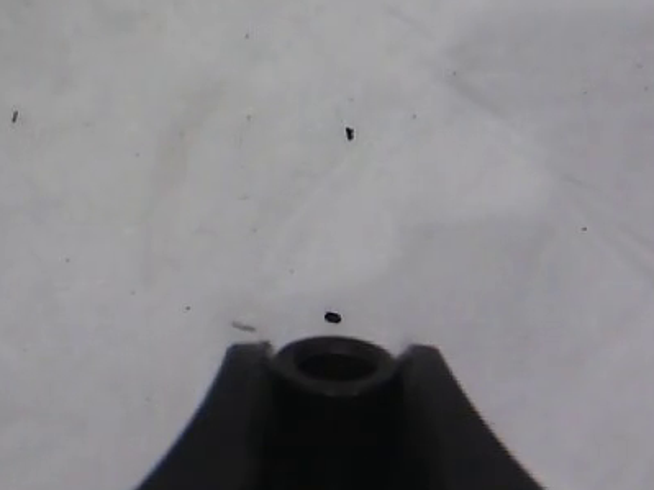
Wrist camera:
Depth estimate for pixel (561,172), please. The camera is 23.1 cm from pixel (561,172).
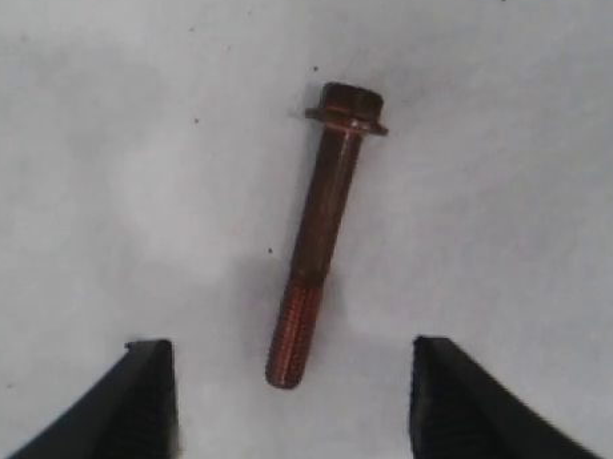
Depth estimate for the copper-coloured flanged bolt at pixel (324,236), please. The camera is 15.7 cm from the copper-coloured flanged bolt at pixel (324,236).
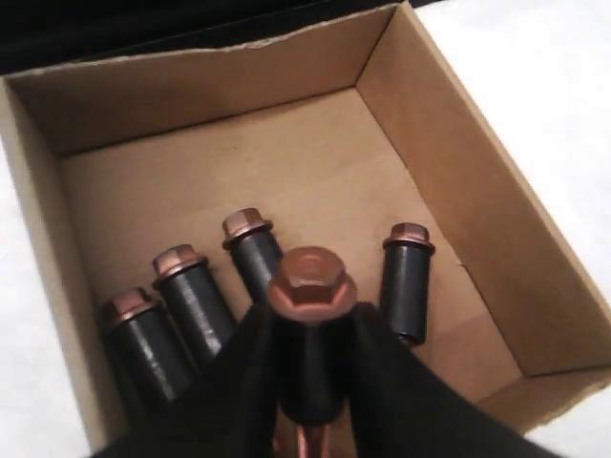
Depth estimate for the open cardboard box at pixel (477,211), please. The camera is 19.0 cm from the open cardboard box at pixel (477,211).
